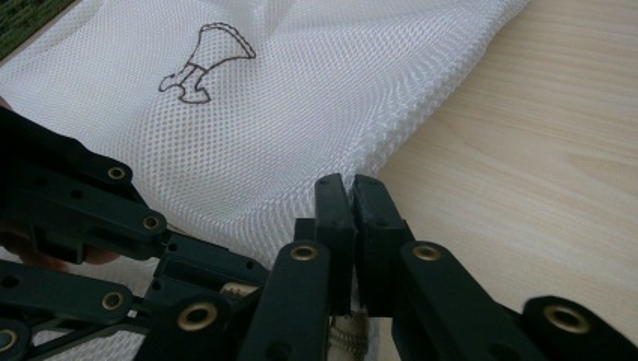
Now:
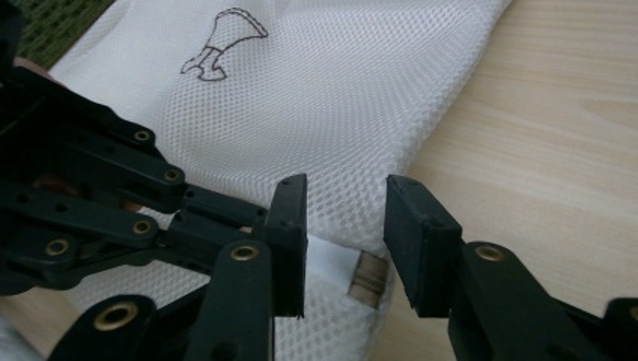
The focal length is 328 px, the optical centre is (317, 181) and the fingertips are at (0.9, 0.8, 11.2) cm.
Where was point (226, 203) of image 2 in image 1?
[213, 256]
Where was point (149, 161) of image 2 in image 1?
[125, 207]
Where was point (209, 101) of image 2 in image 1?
[191, 126]
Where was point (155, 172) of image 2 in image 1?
[132, 220]
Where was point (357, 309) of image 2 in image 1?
out of view
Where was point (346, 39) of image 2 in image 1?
[336, 60]
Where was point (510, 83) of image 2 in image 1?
[500, 129]
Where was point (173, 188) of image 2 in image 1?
[153, 238]
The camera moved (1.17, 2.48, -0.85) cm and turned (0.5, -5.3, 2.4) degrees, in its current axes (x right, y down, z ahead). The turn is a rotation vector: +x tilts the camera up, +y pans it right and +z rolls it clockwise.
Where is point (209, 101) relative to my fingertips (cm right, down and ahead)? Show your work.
In image 1: (191, 126)
Lens distortion: small
With the camera's turn undone = (191, 126) rotated by (-0.5, 5.3, -2.4) degrees = (223, 135)
Shift in y = 135 - 101 = 34 px
Pixels from centre = 135 - 181 = -46 px
Depth = (focal length * move down - pixels from centre * move ahead) / shift = (328 * 2.48 - (-46) * (-0.85)) / 34 = (813.44 - 39.1) / 34 = 774.34 / 34 = 22.8 cm
Right of the camera = (x - centre x) * depth / focal length = (209 - 317) * 22.8 / 328 = -7.5 cm
Down from the camera = (y - centre y) * depth / focal length = (101 - 181) * 22.8 / 328 = -5.6 cm
From the fingertips = (right, down, depth) - fingertips = (-7.5, -5.6, 22.8) - (0.9, 0.8, 11.2) = (-8.4, -6.4, 11.6) cm
If I closed now, would that point be between the fingertips? no
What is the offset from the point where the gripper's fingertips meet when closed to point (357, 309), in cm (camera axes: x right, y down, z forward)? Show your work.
In image 1: out of view, so can't triangulate
Depth by eye: about 10.0 cm
Right of the camera = (x - centre x) * depth / focal length = (357 - 317) * 10.0 / 328 = 1.2 cm
Down from the camera = (y - centre y) * depth / focal length = (309 - 181) * 10.0 / 328 = 3.9 cm
From the fingertips = (right, down, depth) - fingertips = (1.2, 3.9, 10.0) - (0.9, 0.8, 11.2) = (0.3, 3.1, -1.2) cm
If I closed now, would that point be between the fingertips? no
